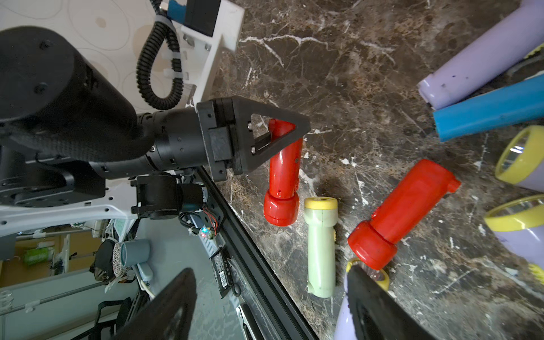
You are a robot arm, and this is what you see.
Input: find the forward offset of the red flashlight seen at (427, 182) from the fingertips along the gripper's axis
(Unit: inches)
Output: 4.0 in.
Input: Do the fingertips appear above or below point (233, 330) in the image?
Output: Above.
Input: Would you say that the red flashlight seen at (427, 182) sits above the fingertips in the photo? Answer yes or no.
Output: Yes.
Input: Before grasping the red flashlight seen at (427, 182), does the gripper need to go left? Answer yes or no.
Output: No.
